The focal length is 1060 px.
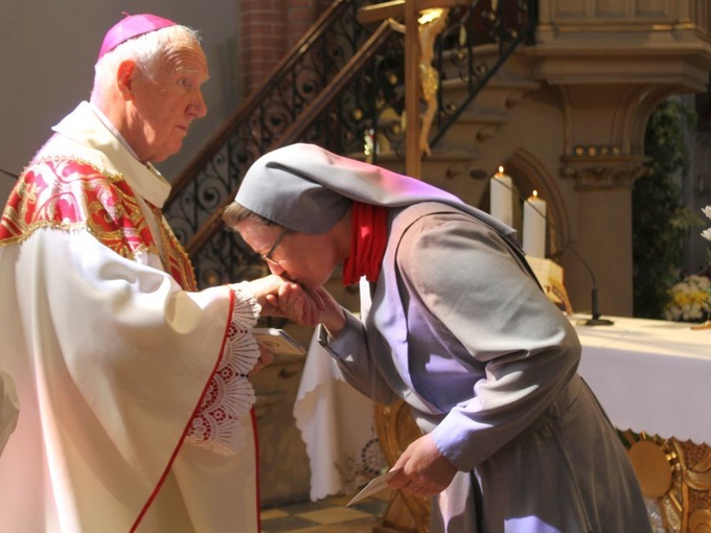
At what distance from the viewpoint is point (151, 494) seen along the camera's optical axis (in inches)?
110

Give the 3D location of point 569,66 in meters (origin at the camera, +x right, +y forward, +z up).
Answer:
(1.51, 7.53, 1.41)

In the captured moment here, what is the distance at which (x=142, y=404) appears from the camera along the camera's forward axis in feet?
9.09

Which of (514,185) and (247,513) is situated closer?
(247,513)

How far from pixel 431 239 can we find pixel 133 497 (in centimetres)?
124

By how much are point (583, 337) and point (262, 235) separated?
211 centimetres

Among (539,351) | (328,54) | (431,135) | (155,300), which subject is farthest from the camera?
(328,54)

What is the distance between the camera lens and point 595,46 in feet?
24.4

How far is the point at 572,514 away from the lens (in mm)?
2101

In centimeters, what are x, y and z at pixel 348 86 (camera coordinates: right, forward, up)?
(-4, 695, 118)

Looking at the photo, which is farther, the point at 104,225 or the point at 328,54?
the point at 328,54

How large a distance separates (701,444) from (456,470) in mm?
1925

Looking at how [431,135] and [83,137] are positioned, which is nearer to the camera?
[83,137]

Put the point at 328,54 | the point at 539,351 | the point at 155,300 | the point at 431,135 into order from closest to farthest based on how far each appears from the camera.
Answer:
the point at 539,351
the point at 155,300
the point at 431,135
the point at 328,54

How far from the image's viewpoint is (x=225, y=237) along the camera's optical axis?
21.8 ft

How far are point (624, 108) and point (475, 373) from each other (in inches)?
247

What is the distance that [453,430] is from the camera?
204cm

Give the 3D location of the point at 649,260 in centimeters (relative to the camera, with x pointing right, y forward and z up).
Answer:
(263, 954, 5)

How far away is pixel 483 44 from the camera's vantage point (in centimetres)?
865

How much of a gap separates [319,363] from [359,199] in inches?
83.9

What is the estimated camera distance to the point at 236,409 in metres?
2.82

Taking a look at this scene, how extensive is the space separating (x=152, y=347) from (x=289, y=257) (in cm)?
62

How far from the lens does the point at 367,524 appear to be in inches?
217
